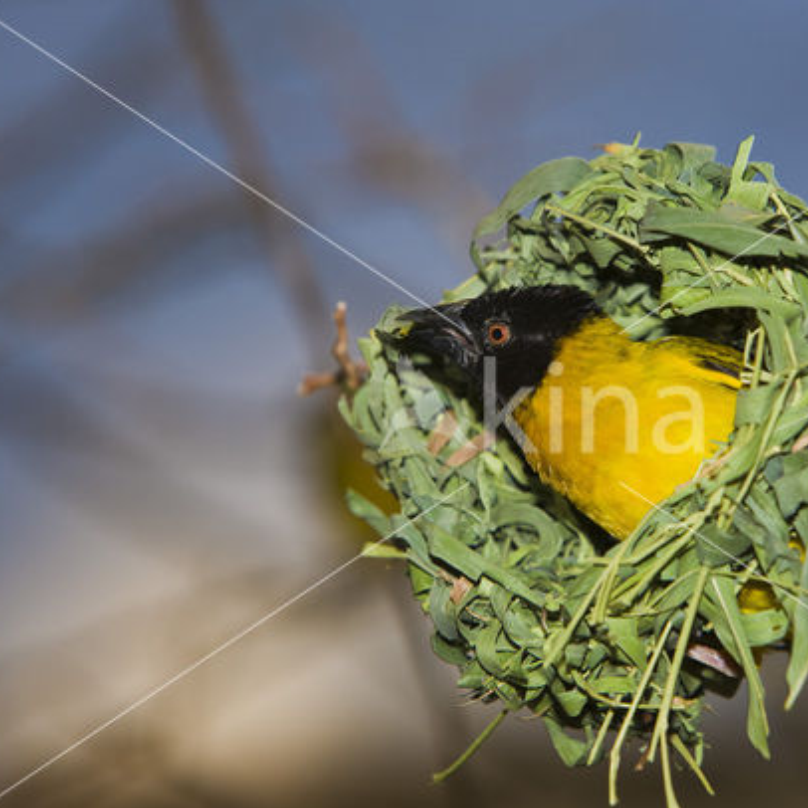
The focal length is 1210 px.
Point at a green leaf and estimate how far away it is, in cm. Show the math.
Position in the image: (741, 657)
Edge pixels: (717, 576), (769, 757)
Size in pixels = √((769 − 717)² + (757 − 576)²) = 188 px
True size ≈ 3.3 cm
Depth = focal length × true size / size in pixels = 1210 × 3.3 / 188 = 21.2 cm
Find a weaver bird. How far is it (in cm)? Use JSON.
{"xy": [681, 424], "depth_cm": 23.4}
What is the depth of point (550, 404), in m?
0.263
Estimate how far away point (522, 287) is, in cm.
26.4
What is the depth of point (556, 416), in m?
0.259
